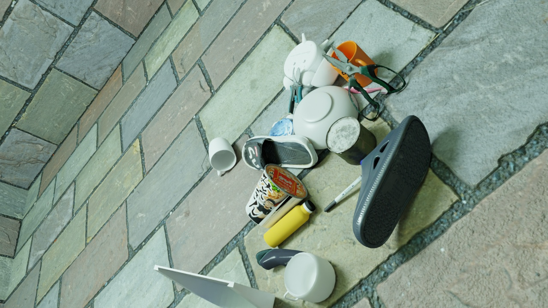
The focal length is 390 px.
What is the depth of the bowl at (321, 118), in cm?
98.2
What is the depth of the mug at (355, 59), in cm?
95.8
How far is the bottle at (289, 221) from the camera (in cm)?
93.7
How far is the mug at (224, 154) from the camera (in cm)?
125.2
